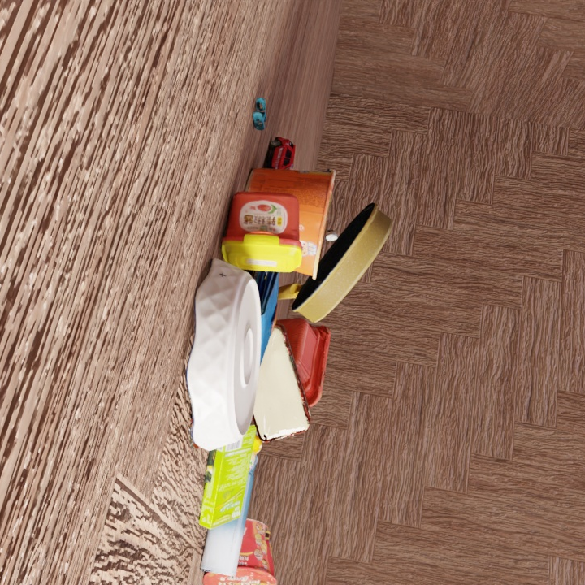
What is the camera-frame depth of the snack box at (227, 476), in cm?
115.1
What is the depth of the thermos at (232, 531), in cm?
130.8
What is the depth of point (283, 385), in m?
1.096
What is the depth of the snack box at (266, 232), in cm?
86.2
